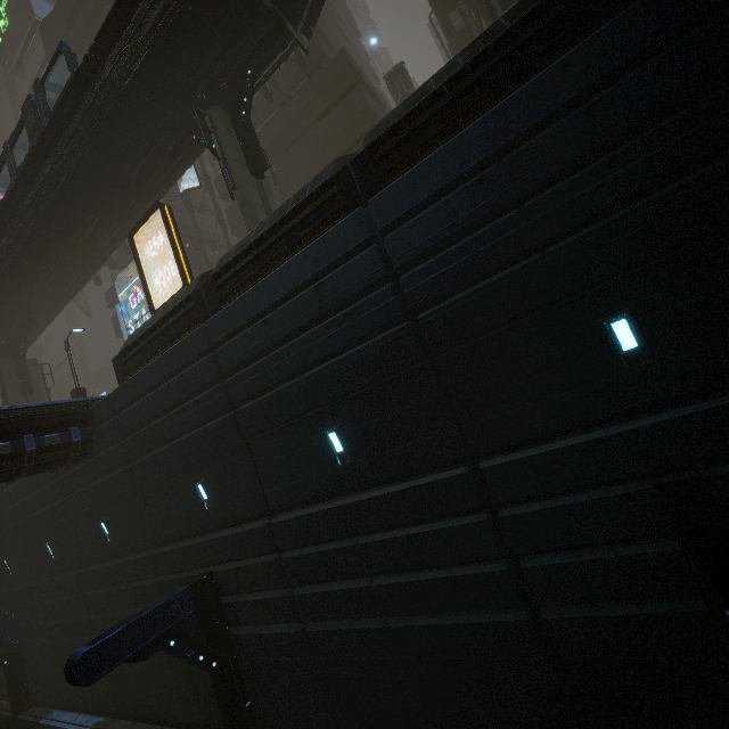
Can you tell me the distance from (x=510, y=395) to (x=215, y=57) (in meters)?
17.5

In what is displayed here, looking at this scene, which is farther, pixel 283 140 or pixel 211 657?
pixel 283 140

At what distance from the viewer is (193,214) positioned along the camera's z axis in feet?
92.6

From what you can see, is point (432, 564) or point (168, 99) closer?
point (432, 564)

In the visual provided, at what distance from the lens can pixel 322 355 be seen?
873 centimetres

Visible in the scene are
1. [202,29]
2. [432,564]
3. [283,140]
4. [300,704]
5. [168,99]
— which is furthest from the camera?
[283,140]

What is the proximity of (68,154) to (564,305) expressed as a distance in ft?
69.8

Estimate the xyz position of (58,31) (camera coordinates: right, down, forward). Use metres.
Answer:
(-29.97, -32.65, 35.72)

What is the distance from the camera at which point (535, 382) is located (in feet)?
21.9

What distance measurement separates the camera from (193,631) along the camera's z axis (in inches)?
397

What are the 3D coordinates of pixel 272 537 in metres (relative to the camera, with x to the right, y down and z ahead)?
(-2.51, 4.72, 9.97)

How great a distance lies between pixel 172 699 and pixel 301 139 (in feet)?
89.1

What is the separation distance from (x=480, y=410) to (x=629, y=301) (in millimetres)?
3072

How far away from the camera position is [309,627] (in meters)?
9.43

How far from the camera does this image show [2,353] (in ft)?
92.5

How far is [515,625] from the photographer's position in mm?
6844

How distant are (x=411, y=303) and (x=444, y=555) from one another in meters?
5.21

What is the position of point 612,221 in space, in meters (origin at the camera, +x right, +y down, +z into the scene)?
(3.95, -2.28, 5.81)

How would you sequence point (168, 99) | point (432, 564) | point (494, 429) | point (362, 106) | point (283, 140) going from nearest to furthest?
point (494, 429) < point (432, 564) < point (168, 99) < point (362, 106) < point (283, 140)

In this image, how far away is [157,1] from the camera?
1265cm

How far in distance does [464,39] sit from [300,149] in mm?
10996

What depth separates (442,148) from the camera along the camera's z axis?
7086 mm

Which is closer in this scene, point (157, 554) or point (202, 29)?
point (157, 554)
